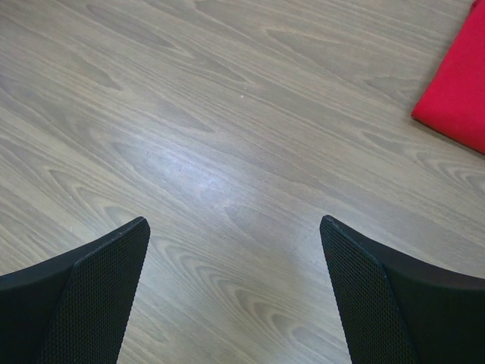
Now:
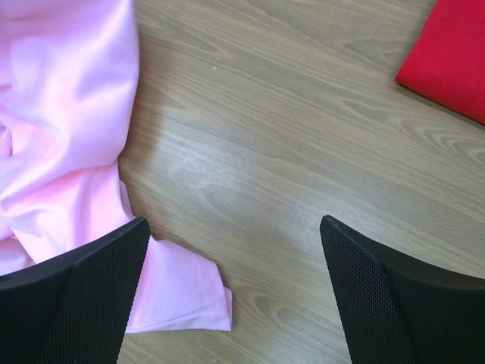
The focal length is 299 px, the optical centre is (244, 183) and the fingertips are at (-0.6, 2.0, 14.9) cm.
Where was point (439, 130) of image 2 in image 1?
[453, 163]
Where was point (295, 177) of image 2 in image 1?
[314, 201]
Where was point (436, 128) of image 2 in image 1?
[450, 162]
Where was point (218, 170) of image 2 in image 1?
[242, 191]
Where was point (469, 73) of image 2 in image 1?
[481, 112]
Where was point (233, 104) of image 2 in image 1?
[258, 130]
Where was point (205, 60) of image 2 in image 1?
[234, 88]
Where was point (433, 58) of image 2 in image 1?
[447, 97]
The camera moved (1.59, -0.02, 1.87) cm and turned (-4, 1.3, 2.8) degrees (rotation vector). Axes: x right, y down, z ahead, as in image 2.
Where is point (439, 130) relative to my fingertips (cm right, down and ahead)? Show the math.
In image 1: (453, 163)
Lens distortion: small
With the camera's turn undone = (453, 163) rotated by (4, -1.3, -2.8) degrees = (443, 132)
Disparity in x = 443 - 439 = 4 px, too small to triangulate
Depth by eye ≈ 28.2 cm
Right of the camera ≈ 18.7 cm
Down from the camera ≈ -5.1 cm
Offset = (right, down, depth) - fingertips = (18.7, -5.1, 28.2) - (-0.6, 2.0, 14.9) = (19.3, -7.1, 13.3) cm
Is that point where the fingertips would close? no
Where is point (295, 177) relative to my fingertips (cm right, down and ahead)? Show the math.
In image 1: (314, 201)
Lens distortion: small
With the camera's turn undone = (314, 201) rotated by (4, -1.3, -2.8) degrees = (307, 177)
Disparity in x = 307 - 295 = 12 px
Pixels from centre = 307 - 244 = 63 px
Depth = (focal length × move right - pixels from centre × move ahead) / disparity = (299 × 1.59 - 63 × 1.87) / 12 = (475.41 - 117.81) / 12 = 357.6 / 12 = 29.8 cm
Right of the camera = (x - centre x) × depth / focal length = (295 - 244) × 29.8 / 299 = 5.1 cm
Down from the camera = (y - centre y) × depth / focal length = (177 - 183) × 29.8 / 299 = -0.6 cm
Offset = (right, down, depth) - fingertips = (5.1, -0.6, 29.8) - (-0.6, 2.0, 14.9) = (5.7, -2.6, 14.9) cm
Is that point where the fingertips would close? no
